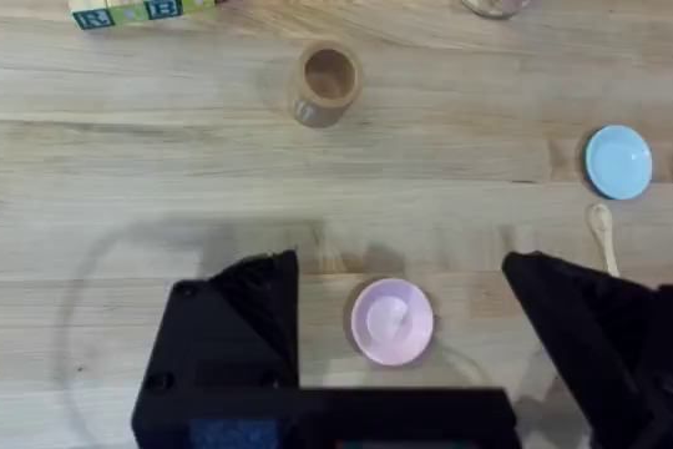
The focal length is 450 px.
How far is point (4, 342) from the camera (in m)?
0.38
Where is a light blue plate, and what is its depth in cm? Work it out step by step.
Pixel: (618, 162)
Edges: (616, 125), (616, 198)
Span in pixels = 198 - 125 = 73 px
Real span ≈ 7.9 cm
Depth = focal length · real span / span in pixels = 450 · 7.9 / 73 = 48.7 cm
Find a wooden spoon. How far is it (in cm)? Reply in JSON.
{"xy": [602, 231], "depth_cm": 47.7}
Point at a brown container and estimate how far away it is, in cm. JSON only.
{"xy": [328, 82], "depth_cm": 42.3}
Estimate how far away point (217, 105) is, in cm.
42.3
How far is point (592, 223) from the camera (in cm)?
47.7
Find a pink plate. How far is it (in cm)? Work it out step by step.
Pixel: (394, 321)
Edges: (391, 278), (391, 366)
Span in pixels = 366 - 278 = 88 px
Real span ≈ 8.0 cm
Depth = focal length · real span / span in pixels = 450 · 8.0 / 88 = 40.9 cm
